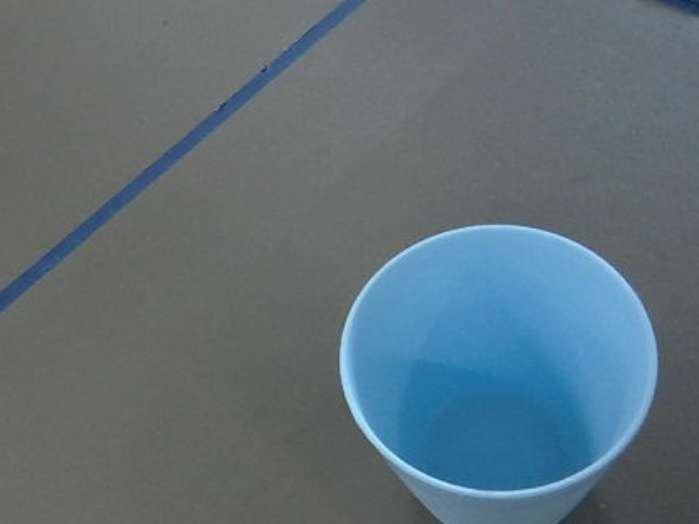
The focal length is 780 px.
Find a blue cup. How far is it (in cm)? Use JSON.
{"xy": [498, 348], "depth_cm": 25.6}
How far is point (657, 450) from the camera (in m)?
0.255
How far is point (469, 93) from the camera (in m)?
0.350
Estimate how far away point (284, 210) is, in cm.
34.5
